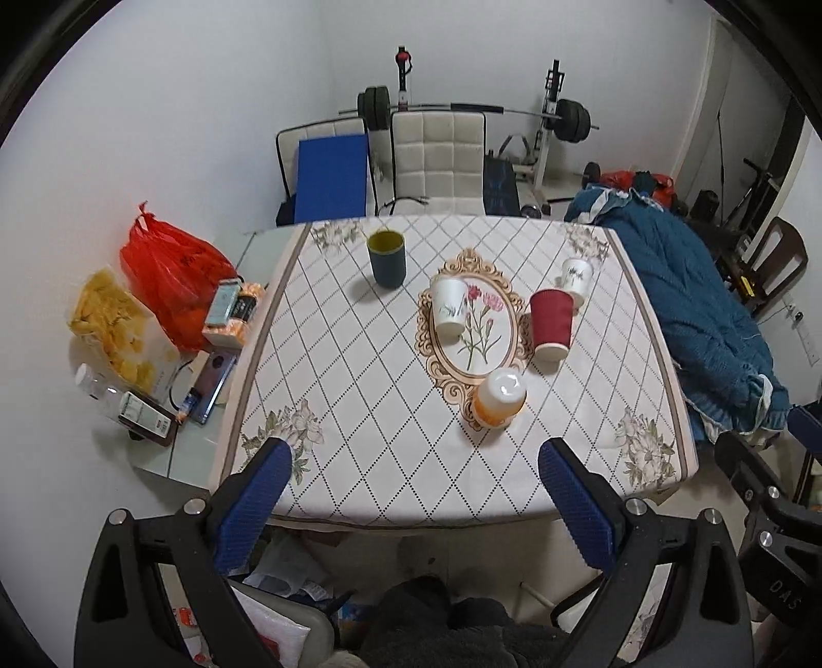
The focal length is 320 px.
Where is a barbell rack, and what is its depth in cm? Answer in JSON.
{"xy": [548, 116], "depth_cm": 152.2}
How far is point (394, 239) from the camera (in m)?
0.586
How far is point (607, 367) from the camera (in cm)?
52.8
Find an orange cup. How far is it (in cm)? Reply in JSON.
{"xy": [499, 399], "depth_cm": 41.7}
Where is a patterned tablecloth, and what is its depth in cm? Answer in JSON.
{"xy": [360, 391], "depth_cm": 52.9}
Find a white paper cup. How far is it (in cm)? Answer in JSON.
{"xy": [448, 307], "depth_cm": 54.1}
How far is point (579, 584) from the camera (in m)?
0.835
